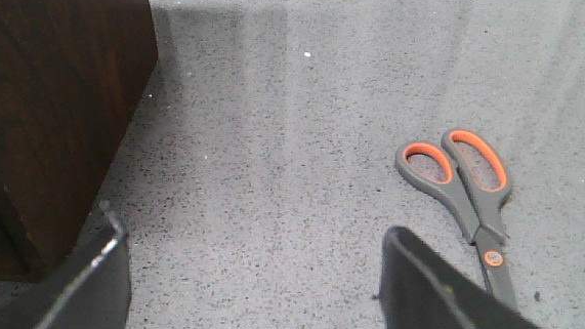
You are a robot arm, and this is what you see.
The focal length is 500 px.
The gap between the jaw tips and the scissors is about 27.5 cm.
